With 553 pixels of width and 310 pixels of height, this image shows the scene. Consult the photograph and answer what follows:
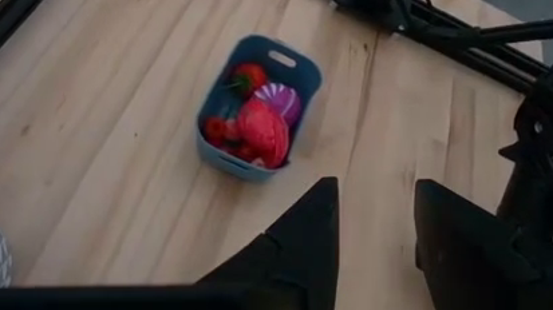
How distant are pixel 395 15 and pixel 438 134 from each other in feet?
0.64

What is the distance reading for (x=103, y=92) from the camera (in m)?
0.48

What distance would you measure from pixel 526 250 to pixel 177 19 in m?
0.54

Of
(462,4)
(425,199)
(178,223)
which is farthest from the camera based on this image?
(462,4)

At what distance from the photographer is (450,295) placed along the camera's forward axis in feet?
0.26

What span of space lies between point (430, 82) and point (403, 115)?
9.1 centimetres

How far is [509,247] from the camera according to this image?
0.215 ft

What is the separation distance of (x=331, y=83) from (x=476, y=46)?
0.843ft

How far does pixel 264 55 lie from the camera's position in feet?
1.67

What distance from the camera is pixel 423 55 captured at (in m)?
0.66

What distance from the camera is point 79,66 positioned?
0.48 metres

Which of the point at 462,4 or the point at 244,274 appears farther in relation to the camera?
the point at 462,4

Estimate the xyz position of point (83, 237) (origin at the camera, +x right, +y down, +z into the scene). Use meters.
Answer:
(-0.170, 0.073, 0.419)

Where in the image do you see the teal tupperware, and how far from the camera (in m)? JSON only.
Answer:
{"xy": [217, 106], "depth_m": 0.486}

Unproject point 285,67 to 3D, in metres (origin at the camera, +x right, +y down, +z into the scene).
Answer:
(0.012, -0.105, 0.515)

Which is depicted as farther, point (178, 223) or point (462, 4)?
point (462, 4)

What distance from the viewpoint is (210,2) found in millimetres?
572

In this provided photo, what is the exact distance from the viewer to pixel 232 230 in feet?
1.50
